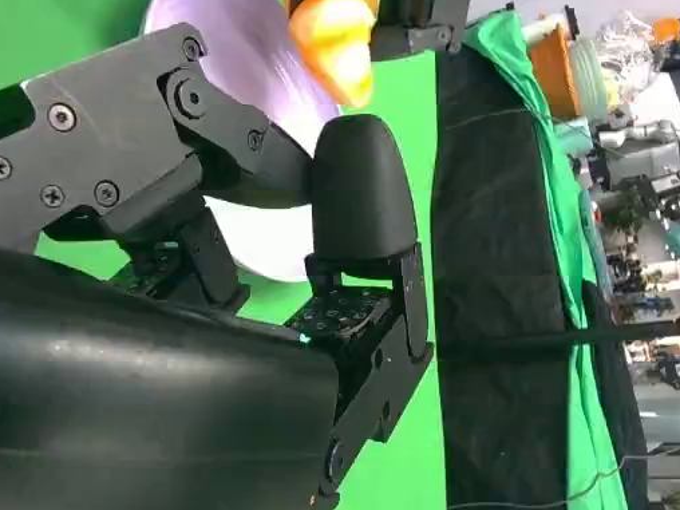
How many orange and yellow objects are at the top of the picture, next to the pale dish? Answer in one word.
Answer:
One
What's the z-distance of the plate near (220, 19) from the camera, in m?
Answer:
0.314m
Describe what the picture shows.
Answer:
A black robotic gripper reaches over a pale, shiny dish on a bright green surface, with an orange and yellow object near the top and a cluttered room off to the right.
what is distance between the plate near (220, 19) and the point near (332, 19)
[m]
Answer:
0.076m
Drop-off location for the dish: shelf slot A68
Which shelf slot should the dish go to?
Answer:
Shelf slot A68
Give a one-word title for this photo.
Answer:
Robotics
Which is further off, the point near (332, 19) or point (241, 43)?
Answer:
point (241, 43)
